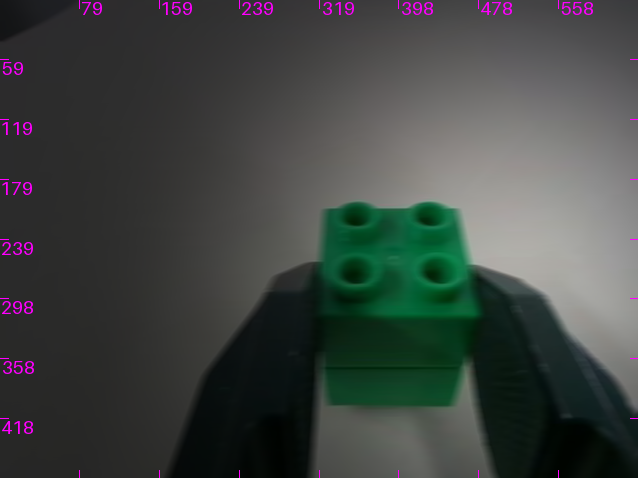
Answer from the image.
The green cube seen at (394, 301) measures 1 inch across.
